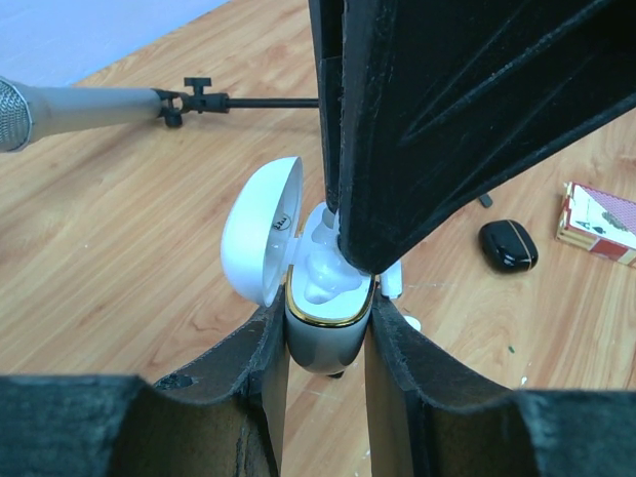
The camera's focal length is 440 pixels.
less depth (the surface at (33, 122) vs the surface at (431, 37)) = The surface at (431, 37)
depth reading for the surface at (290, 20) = 64.0 cm
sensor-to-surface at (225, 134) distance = 48.8 cm
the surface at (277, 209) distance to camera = 11.0 cm
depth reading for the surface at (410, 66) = 7.6 cm
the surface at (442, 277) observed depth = 38.8 cm
